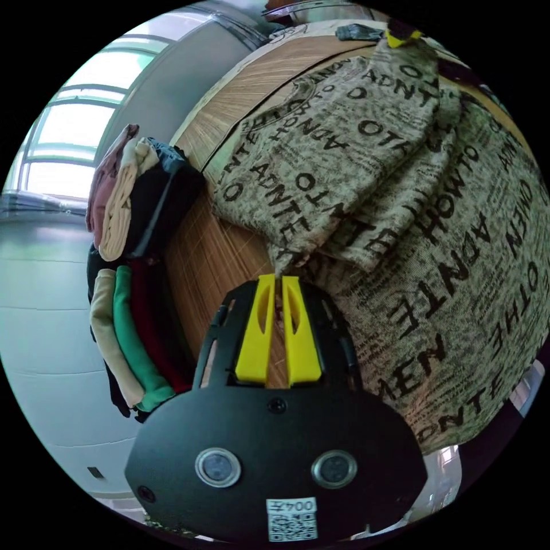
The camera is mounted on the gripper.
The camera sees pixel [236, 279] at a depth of 11in.
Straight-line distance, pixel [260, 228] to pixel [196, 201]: 11in.
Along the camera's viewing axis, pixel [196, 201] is 15in out.
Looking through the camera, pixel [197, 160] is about 16in away.
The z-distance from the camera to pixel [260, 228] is 9in.
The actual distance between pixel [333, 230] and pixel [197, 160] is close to 20in.
